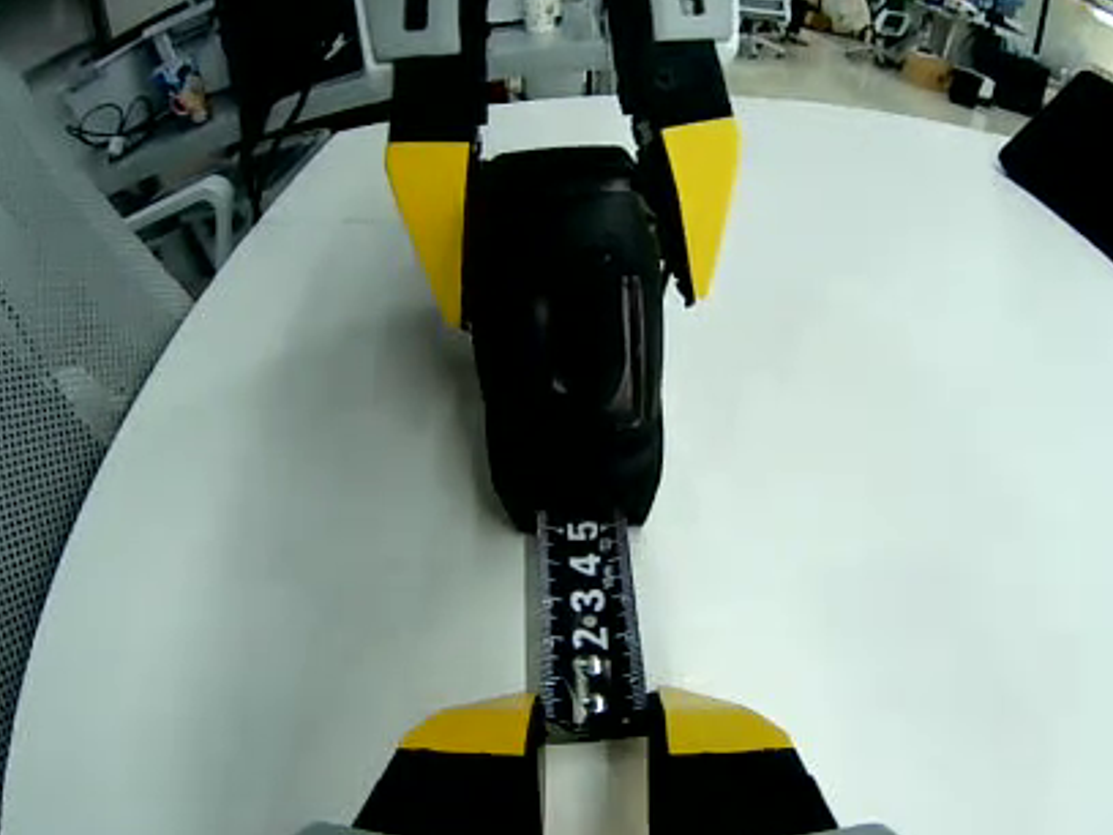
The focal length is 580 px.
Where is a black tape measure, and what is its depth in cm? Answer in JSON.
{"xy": [590, 639], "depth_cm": 12.9}
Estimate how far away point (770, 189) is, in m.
0.298
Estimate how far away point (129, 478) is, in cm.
17.5
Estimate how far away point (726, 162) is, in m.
0.130
